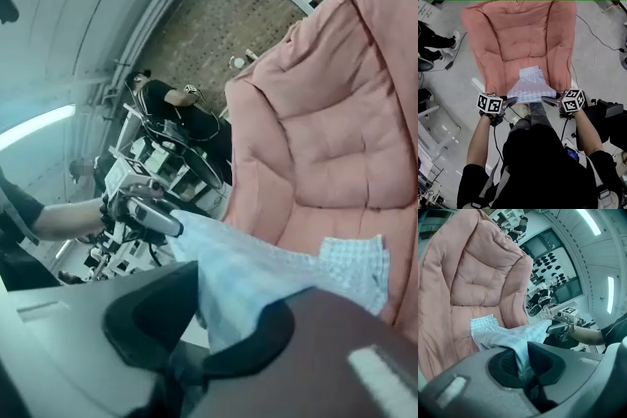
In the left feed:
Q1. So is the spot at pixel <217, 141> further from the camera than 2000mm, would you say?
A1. no

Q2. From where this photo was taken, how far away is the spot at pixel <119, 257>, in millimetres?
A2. Estimated at 1078mm.

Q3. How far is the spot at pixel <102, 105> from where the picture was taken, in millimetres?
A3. 2039mm, roughly.

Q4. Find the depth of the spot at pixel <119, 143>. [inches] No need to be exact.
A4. Roughly 93in from the viewpoint.

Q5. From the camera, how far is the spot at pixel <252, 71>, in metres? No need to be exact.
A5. Maybe 0.38m.

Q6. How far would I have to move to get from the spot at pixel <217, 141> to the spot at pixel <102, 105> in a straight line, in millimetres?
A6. They're about 2603mm apart.

